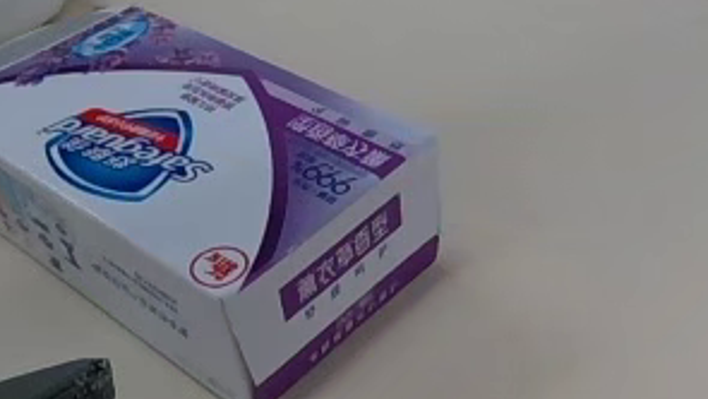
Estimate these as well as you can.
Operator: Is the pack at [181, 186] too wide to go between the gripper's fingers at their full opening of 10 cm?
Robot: no
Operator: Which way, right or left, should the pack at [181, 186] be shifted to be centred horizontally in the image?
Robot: right
